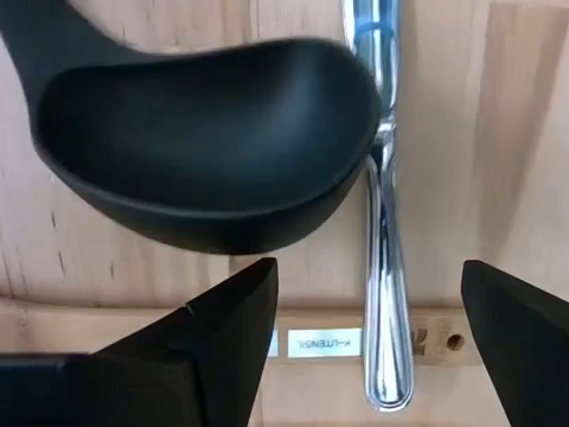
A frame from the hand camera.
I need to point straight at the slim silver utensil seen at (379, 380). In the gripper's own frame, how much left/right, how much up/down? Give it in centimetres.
right 0.7, down 6.1
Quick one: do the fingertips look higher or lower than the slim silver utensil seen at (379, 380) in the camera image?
higher
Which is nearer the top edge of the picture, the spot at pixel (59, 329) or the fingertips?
the fingertips
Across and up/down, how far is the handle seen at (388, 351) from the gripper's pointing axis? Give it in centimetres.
right 1.0, down 4.8
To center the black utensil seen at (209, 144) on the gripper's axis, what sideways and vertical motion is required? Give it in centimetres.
left 5.0, up 3.6
